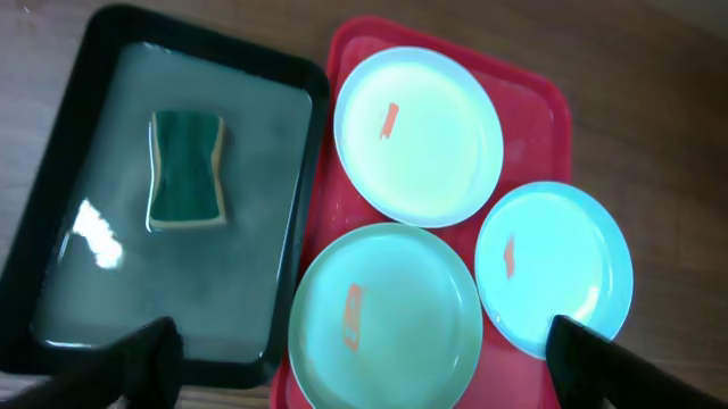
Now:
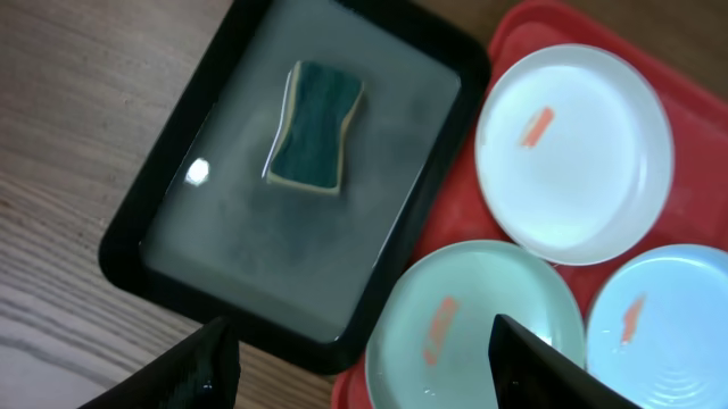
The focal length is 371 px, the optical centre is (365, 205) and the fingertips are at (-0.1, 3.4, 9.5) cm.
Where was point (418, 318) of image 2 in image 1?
[330, 312]
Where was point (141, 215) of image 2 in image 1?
[23, 297]
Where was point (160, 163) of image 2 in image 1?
[33, 240]
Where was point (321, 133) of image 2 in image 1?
[191, 171]
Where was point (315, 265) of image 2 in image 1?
[222, 292]
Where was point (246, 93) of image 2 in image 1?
[110, 153]
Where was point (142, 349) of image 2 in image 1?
out of view
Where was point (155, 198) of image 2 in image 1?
[36, 275]
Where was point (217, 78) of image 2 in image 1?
[76, 146]
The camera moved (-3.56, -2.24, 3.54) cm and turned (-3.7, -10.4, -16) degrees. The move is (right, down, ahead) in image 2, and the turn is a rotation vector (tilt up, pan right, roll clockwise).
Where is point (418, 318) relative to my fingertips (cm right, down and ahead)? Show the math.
Match in image 1: (330, 312)
Lens distortion: small
Corrected for the turn = (330, 312) rotated by (3.7, 10.4, 16) degrees = (372, 282)
Parallax in x = 372 - 418 = -46 px
Pixels from centre = 372 - 365 = 7 px
Depth = (focal length * move right - pixels from centre * move ahead) / parallax = (371 * (-3.56) - 7 * 3.54) / (-46) = (-1320.76 - 24.78) / (-46) = -1345.54 / (-46) = 29.3 cm
Right of the camera = (x - centre x) * depth / focal length = (418 - 365) * 29.3 / 371 = 4.2 cm
Down from the camera = (y - centre y) * depth / focal length = (318 - 205) * 29.3 / 371 = 8.9 cm
Offset = (right, down, depth) - fingertips = (4.2, 8.9, 29.3) - (-0.1, 3.4, 9.5) = (4.3, 5.5, 19.8) cm
Between the fingers? no
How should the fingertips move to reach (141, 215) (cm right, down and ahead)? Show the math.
Match in image 1: (23, 297)
Lens distortion: small
Corrected for the turn = (23, 297) rotated by (3.7, 10.4, 16) degrees = (125, 186)
Parallax in y = 186 - 215 = -29 px
Pixels from centre = 186 - 205 = -19 px
Depth = (focal length * move down - pixels from centre * move ahead) / parallax = (371 * (-2.24) - (-19) * 3.54) / (-29) = (-831.04 - (-67.26)) / (-29) = -763.78 / (-29) = 26.3 cm
Right of the camera = (x - centre x) * depth / focal length = (141 - 365) * 26.3 / 371 = -15.9 cm
Down from the camera = (y - centre y) * depth / focal length = (215 - 205) * 26.3 / 371 = 0.7 cm
Offset = (right, down, depth) - fingertips = (-15.9, 0.7, 26.3) - (-0.1, 3.4, 9.5) = (-15.8, -2.7, 16.8) cm
Between the fingers? no
